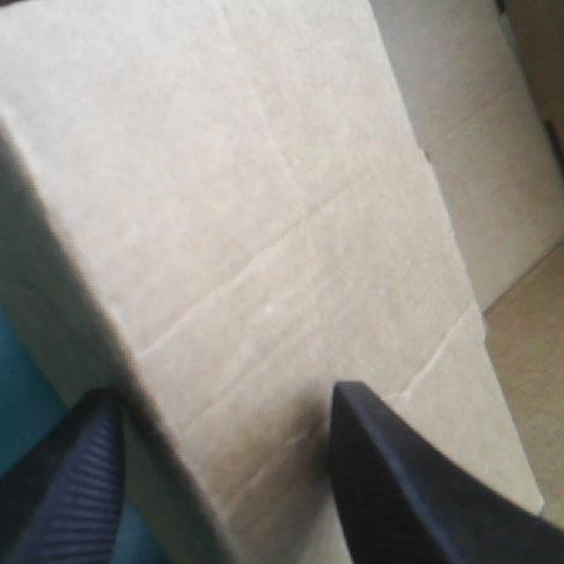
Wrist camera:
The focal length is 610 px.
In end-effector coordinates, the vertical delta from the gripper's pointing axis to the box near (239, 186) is 0.044 metres up.
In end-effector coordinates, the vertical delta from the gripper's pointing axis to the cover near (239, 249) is 0.033 metres up.
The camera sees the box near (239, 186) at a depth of 0.120 metres.
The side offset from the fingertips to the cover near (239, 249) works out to 0.002 metres to the right.
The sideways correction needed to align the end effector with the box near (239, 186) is 0.002 metres to the right.
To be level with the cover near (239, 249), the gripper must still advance 0.011 metres.
